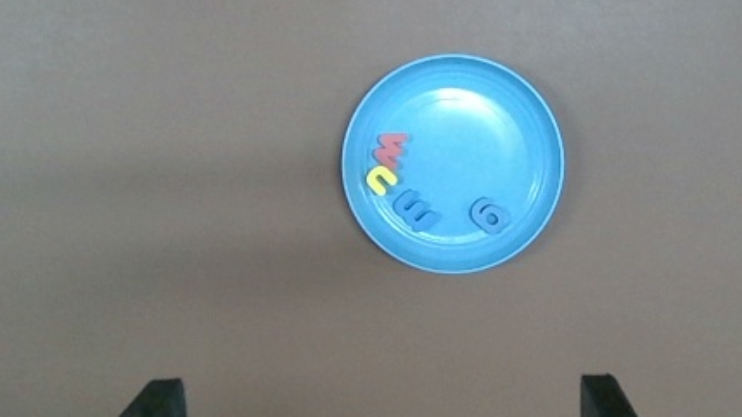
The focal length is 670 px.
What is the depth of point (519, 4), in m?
0.60
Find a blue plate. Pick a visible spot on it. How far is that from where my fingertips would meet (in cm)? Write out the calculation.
Where the fingertips would meet: at (385, 386), depth ≈ 16.4 cm
Blue plate: at (454, 147), depth ≈ 61.2 cm
Ahead = object depth - fingertip depth = 61.2 - 16.4 = 44.8 cm
Right of the fingertips ≈ 3.3 cm
Down from the fingertips ≈ -5.5 cm
Total distance = √(ahead² + right² + down²) = √(44.8² + 3.3² + (-5.5)²) = 45.3 cm
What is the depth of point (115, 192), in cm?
62.7
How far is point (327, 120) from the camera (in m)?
0.62
